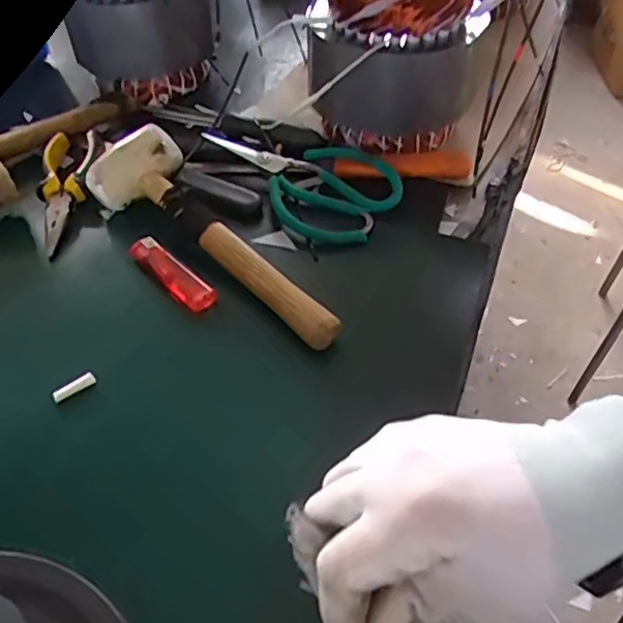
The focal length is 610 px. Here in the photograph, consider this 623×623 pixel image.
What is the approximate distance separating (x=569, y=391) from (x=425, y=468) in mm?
1254

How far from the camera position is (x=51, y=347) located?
1.369 feet

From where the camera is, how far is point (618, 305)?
60.47 inches

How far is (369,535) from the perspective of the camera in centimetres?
22.7

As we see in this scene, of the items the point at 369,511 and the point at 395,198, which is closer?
the point at 369,511

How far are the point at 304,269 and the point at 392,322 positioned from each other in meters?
0.08

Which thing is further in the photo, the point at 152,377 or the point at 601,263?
the point at 601,263

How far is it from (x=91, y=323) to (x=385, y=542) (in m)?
0.28

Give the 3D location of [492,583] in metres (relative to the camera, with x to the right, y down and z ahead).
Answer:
(0.069, 0.103, 0.232)

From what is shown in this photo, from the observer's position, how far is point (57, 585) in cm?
30.2

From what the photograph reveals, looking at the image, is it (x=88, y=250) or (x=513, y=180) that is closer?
(x=88, y=250)

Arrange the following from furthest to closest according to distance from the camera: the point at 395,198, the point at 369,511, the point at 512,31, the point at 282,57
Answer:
the point at 282,57 → the point at 512,31 → the point at 395,198 → the point at 369,511

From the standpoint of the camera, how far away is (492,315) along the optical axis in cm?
144.1

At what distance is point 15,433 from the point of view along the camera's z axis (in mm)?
385

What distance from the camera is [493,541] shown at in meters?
0.23

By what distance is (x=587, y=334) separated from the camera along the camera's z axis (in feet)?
4.83

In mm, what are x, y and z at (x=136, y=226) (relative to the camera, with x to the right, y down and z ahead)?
(-148, -72, 514)

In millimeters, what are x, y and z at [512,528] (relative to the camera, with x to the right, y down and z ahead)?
(75, 80, 226)

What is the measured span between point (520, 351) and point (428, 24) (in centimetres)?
105.0

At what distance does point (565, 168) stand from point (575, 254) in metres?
0.44

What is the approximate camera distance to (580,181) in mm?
1933

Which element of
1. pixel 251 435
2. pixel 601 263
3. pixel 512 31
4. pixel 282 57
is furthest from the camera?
pixel 601 263

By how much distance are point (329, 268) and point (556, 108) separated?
6.314 ft
